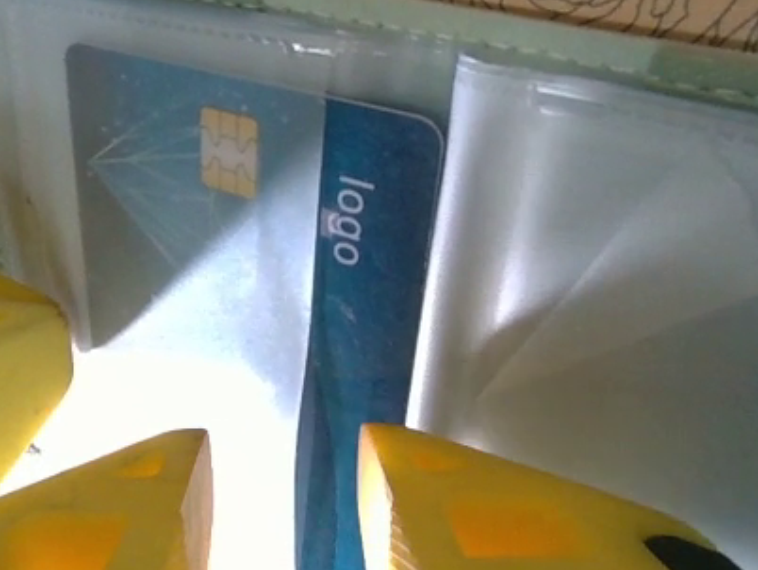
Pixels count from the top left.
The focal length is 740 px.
Q1. What's the along-axis gap between the gripper tips and the blue credit card at <381, 153>? Measure in cm. No need to be exact. Number only.
A1. 1

Q2. Check the distance from my fingertips to the card holder at <651, 308>. Measure in cm. No need to be exact. Number only.
A2. 5

Q3. how far is the blue credit card at <381, 153> off the gripper centerline, left or right? Measure in cm. No need to be exact. Number only. Count right as positive.
A3. 1

Q4. I'd like to know the vertical offset, gripper frame, from my fingers' line to the blue credit card at <381, 153>. Measure in cm. No need to be exact. Number only. Positive means down.
A4. -4

